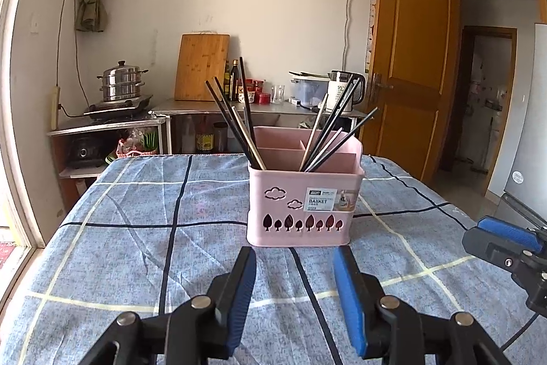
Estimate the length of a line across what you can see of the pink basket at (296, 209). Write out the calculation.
Real span ≈ 13.8 cm
Edge pixels: (249, 186), (359, 190)
Span in pixels = √((359 - 249)² + (190 - 186)²) = 110 px
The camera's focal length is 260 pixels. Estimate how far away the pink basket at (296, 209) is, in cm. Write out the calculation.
Depth = focal length · real span / span in pixels = 260 · 13.8 / 110 = 32.6 cm
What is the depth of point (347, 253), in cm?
11.1
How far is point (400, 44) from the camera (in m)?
1.344
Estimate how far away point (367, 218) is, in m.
0.425
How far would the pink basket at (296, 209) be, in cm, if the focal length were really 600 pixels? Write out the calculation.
Depth = focal length · real span / span in pixels = 600 · 13.8 / 110 = 75.3 cm
